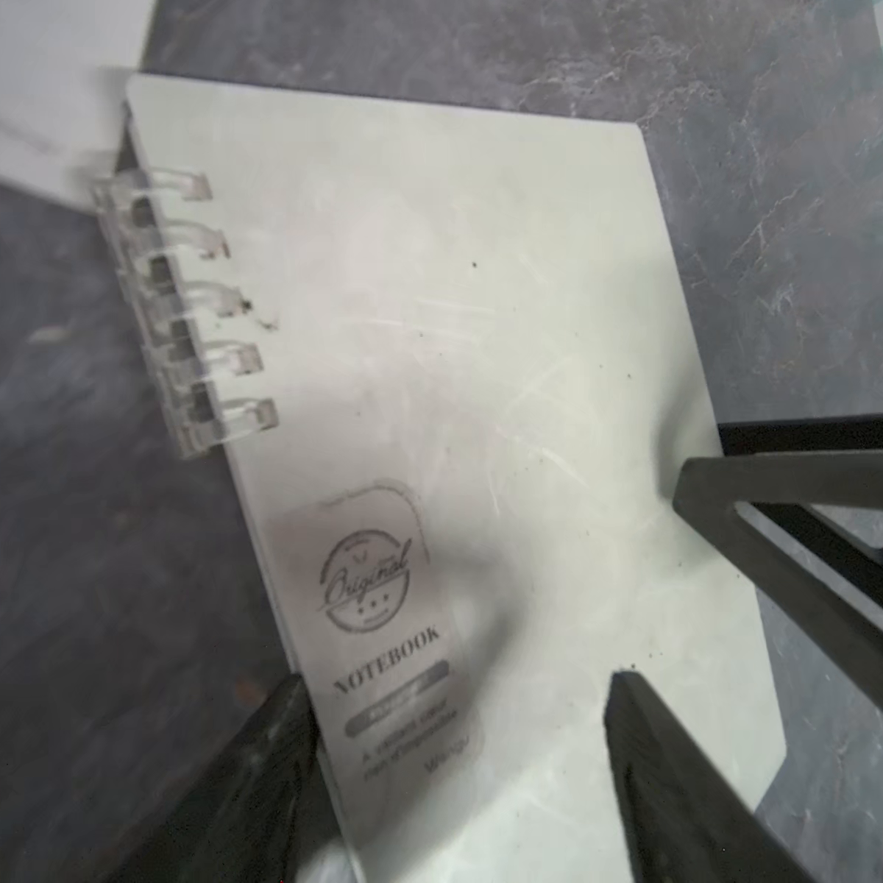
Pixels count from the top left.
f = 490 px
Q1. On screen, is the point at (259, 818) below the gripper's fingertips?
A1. yes

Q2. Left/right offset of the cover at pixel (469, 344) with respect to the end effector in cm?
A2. right 0.3 cm

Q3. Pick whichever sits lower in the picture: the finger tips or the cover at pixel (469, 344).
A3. the finger tips

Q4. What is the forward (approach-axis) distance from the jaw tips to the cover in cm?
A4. 5.3 cm

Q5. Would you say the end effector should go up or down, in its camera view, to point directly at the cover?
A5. up

